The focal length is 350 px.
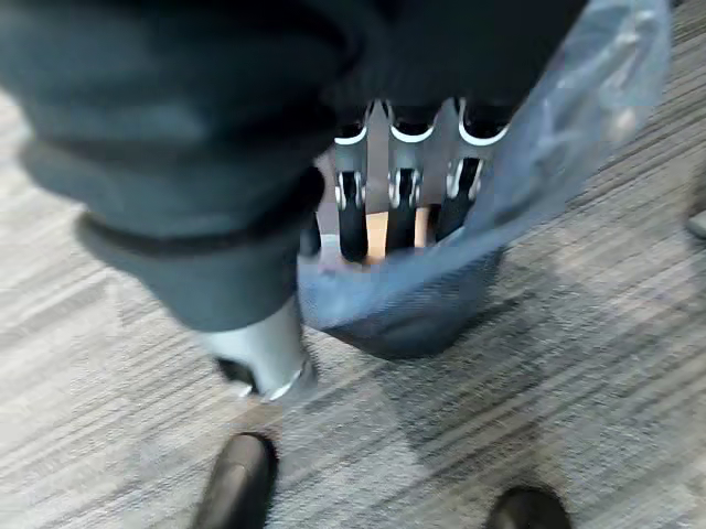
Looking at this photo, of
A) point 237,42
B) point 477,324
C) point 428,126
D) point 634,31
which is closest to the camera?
point 237,42

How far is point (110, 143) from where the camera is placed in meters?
0.063

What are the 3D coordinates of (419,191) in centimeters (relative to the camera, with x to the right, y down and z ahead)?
(3.3, -3.5, 13.7)

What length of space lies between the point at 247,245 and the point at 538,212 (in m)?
0.129

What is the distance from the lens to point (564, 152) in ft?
0.490

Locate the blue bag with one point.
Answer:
[553,166]

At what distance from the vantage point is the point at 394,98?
0.060 metres

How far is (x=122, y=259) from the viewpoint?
0.283 feet

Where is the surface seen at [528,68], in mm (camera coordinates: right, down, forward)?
(33, -36, 60)

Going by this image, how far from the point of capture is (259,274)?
11.6cm

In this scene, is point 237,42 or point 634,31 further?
point 634,31

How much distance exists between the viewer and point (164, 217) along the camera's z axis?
103 millimetres

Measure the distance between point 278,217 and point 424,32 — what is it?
0.063 m

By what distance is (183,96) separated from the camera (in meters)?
0.056

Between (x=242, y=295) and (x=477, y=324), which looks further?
(x=477, y=324)

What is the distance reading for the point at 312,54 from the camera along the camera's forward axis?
6.0 centimetres

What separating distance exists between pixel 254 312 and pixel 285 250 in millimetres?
33
